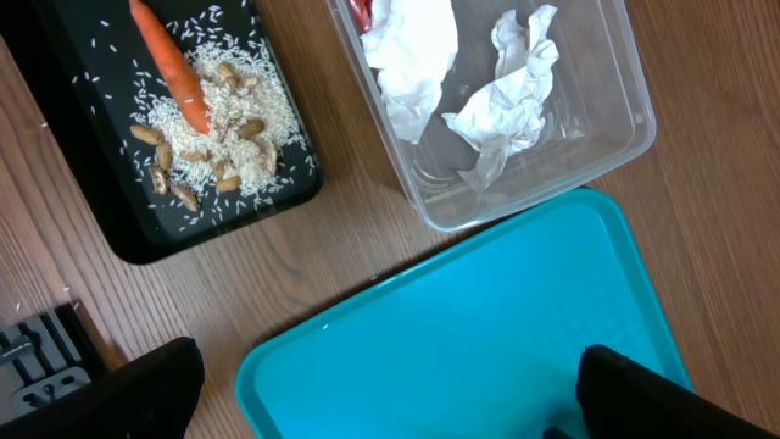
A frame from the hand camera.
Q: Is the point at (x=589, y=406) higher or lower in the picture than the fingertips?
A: Lower
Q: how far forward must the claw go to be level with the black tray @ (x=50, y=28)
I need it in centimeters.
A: 29.4 centimeters
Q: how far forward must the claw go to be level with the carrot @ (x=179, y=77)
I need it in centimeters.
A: 26.8 centimeters
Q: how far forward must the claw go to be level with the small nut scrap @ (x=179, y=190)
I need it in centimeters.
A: 25.5 centimeters
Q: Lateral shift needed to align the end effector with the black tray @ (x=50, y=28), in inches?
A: 11.3 inches to the left
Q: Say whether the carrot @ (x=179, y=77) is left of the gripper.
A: Yep
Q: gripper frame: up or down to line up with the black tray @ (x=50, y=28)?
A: Up
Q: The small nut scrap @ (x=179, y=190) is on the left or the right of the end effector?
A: Left
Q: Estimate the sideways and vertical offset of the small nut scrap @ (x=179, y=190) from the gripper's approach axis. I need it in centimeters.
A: 18.9 centimeters to the left, 5.8 centimeters down
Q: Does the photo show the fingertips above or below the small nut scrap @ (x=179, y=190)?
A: Below
